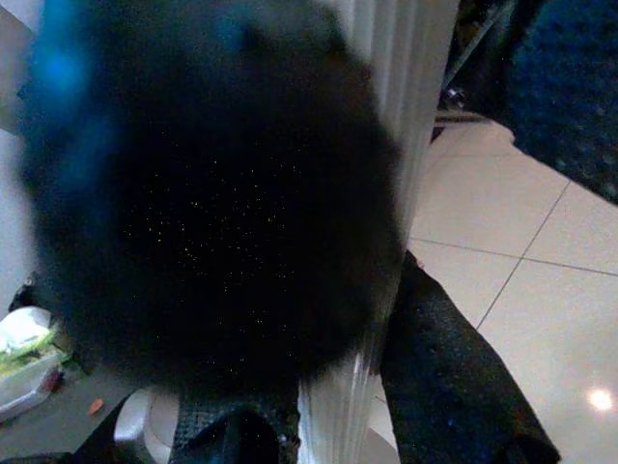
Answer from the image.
How far does pixel column 91, row 440 lie from the point of view of this shot? Around 11.1 inches.
Nearer to camera: pixel column 14, row 388, or pixel column 464, row 366? Pixel column 464, row 366.
Which one is deeper in the image, pixel column 332, row 394 or pixel column 229, row 416? Pixel column 332, row 394.
quick q: pixel column 353, row 433 under 1.6 inches from the cam? No.
distance from pixel column 353, row 433 to pixel column 332, row 394? Around 1.0 inches.
1.8 inches — is pixel column 355, row 447 closer than that to the camera? No.
